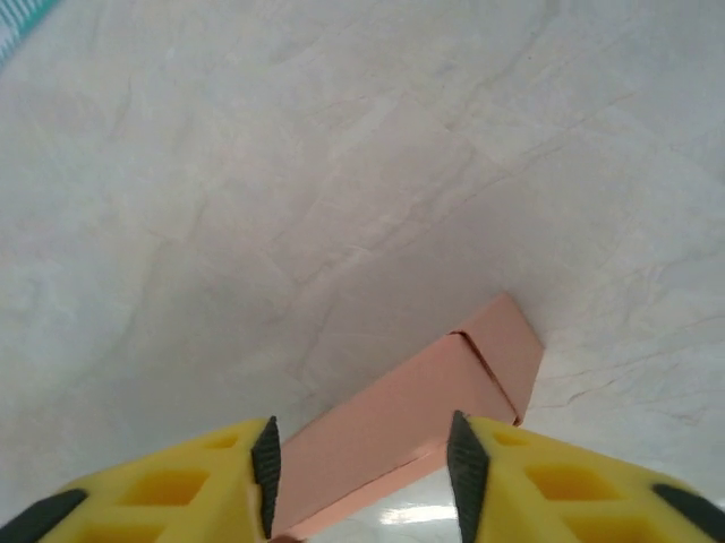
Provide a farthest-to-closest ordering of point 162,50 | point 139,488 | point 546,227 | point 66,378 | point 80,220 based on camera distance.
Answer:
point 66,378
point 80,220
point 162,50
point 546,227
point 139,488

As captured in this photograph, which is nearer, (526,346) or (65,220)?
(526,346)

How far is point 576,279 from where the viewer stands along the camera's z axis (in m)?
0.24

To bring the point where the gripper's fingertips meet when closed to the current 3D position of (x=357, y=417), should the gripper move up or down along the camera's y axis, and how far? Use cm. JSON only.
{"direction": "down", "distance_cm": 2.8}

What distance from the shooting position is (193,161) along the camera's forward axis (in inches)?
14.34

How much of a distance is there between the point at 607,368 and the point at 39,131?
1.826 feet

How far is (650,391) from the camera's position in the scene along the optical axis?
0.751 ft

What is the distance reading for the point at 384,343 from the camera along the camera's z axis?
29.7cm

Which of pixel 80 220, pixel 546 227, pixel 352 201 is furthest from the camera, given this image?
pixel 80 220

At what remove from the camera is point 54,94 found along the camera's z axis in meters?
0.45

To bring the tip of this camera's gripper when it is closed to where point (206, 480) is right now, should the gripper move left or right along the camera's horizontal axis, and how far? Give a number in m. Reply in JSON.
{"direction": "left", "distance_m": 0.024}

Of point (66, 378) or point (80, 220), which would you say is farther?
point (66, 378)

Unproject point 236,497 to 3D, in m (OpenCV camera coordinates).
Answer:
(-0.018, 0.033, 0.065)

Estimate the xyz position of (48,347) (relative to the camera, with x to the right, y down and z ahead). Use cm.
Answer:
(-33.9, 8.2, 48.3)

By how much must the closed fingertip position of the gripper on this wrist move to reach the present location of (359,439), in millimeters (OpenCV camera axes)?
(-1, 36, 97)

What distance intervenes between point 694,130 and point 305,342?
0.26 metres

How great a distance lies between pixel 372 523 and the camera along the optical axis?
311 millimetres

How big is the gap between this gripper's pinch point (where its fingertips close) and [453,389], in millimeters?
77

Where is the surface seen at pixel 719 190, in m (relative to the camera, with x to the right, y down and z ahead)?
(0.173, -0.039, 0.210)

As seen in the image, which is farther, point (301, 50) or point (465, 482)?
point (301, 50)

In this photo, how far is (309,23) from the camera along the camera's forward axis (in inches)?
12.02

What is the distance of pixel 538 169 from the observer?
24.6 cm

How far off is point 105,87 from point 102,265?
0.17 m

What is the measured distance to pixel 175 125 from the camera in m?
0.37

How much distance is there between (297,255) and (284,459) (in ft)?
0.50

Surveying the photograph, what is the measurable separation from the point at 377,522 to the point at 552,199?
24.3 cm

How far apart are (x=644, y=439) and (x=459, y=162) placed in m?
0.18
